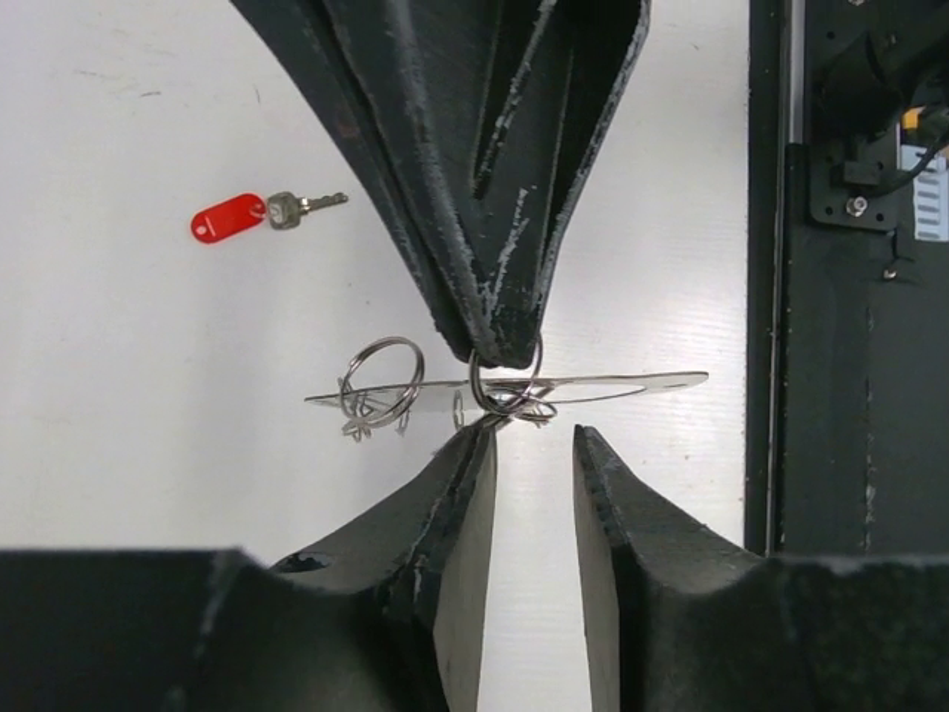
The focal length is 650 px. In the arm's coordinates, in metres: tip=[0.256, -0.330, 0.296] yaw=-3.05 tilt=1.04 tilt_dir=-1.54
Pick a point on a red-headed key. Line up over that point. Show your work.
Red-headed key: at (232, 215)
Spot straight below the gripper: (493, 456)
Gap right in the picture ≈ -0.173 m
Gap up in the picture ≈ 0.154 m
Picture right, in the arm's axes = (cos(yaw), sin(yaw)) = (cos(-3.05), sin(-3.05)) = (-0.996, -0.091)
Picture up, in the arm's axes = (-sin(yaw), cos(yaw)) = (0.091, -0.996)
Move = gap right · picture right + gap up · picture up = -0.173 · (-0.996, -0.091) + 0.154 · (0.091, -0.996) = (0.186, -0.138) m
New position = tip + move = (0.256, -0.330) + (0.186, -0.138) = (0.442, -0.468) m
Distance to move = √(0.186² + (-0.138)²) = 0.232 m
Lined up already (within 0.02 m)? 0.232 ≥ 0.02, so no
